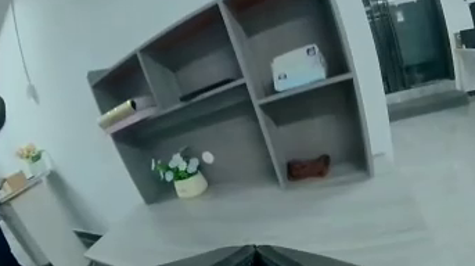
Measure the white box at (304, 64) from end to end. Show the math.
Real span ≈ 13.6 cm
Endpoints: (271, 75), (324, 59)
Span in pixels = √((324 − 271)² + (75 − 59)²) = 55 px
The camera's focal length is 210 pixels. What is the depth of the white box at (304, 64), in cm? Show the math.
Depth = focal length × real span ÷ span in pixels = 210 × 13.6 ÷ 55 = 51.9 cm
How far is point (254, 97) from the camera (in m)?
0.517
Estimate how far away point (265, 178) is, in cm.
70.8
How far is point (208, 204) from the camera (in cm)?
65.7
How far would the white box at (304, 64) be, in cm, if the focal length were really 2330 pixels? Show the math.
Depth = focal length × real span ÷ span in pixels = 2330 × 13.6 ÷ 55 = 576.1 cm
